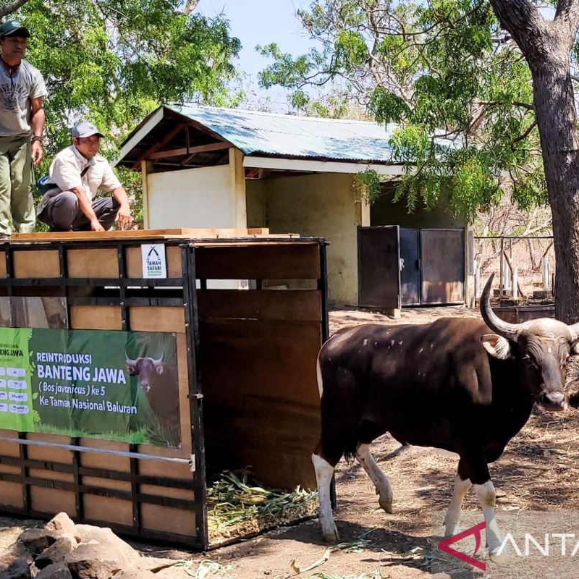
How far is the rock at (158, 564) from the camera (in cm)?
503.1
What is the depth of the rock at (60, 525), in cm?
521.9
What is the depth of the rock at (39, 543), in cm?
507.8
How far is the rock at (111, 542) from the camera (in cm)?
504.7
